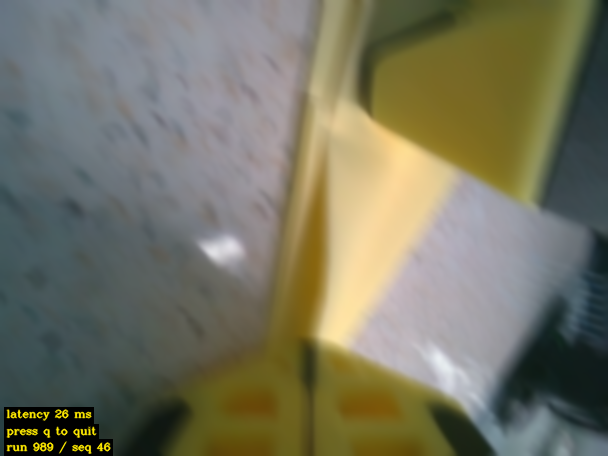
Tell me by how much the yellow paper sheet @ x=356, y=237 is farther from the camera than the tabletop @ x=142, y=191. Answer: 4.4 cm
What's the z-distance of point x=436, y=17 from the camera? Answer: 9.9 cm
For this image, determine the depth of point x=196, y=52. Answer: 6.1 cm
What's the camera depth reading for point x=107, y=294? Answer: 6.2 cm
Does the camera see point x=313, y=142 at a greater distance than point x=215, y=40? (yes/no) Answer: yes
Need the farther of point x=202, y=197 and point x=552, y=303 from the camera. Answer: point x=552, y=303
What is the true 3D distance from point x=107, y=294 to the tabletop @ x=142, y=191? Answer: 1.8 cm
